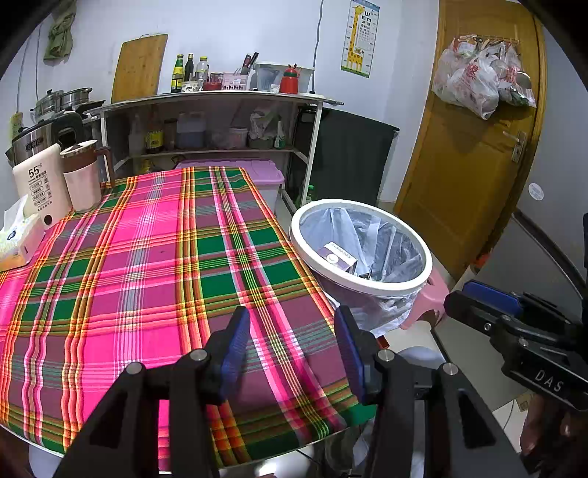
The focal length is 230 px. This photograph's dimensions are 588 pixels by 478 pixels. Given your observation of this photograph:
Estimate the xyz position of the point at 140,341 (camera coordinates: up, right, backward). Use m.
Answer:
(-0.082, -0.139, -0.165)

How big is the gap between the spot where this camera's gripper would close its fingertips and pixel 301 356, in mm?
80

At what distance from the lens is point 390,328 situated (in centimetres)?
31.8

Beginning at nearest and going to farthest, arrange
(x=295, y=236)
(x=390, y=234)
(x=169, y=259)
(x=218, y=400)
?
(x=218, y=400), (x=169, y=259), (x=295, y=236), (x=390, y=234)

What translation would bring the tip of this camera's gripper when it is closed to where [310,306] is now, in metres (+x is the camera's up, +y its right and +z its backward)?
(-0.021, 0.021, -0.102)

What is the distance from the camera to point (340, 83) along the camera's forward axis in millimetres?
1158

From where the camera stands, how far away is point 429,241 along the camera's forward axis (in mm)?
1327

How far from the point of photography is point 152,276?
9.03 inches

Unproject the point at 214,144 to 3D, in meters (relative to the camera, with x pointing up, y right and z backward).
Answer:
(0.597, -0.420, -1.095)

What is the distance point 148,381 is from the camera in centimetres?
6.2

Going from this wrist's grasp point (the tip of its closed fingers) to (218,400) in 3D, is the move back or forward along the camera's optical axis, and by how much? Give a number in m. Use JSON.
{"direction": "back", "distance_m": 0.067}

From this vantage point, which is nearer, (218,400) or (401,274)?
(218,400)

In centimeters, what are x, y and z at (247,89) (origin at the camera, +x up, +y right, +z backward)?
(95.2, -25.3, -104.9)

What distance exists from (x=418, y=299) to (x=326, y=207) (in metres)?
0.592

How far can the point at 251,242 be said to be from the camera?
0.305 meters

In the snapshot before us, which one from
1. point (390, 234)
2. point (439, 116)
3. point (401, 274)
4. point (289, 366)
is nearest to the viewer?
point (289, 366)

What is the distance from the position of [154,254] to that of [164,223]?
0.253ft

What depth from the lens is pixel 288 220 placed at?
132.7 cm

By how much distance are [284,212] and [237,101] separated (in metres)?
0.763

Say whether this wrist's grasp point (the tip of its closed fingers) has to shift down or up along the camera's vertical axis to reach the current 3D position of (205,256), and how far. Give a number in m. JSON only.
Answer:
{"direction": "up", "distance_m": 0.030}

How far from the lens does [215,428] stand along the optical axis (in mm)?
123

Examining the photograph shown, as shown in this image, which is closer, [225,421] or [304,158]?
[225,421]

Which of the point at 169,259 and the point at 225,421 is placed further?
the point at 169,259

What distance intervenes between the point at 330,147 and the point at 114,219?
50.54 inches

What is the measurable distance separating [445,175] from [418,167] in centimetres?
27.4

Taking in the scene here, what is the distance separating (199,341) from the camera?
181 millimetres

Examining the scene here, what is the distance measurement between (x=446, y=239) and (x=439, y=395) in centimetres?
146.0
